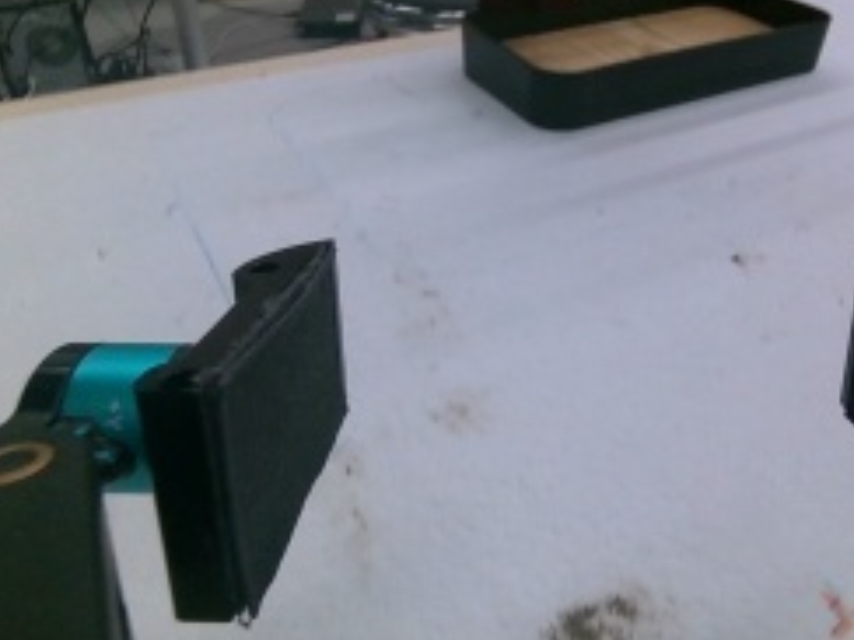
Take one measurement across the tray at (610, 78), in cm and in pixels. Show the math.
Actual span ≈ 20.1 cm
Edge pixels: (470, 79), (826, 22)
Span in the image = √((826 − 470)² + (79 − 22)²) = 361 px
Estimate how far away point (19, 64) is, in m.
1.408
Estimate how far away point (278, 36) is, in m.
2.211
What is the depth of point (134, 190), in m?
0.308
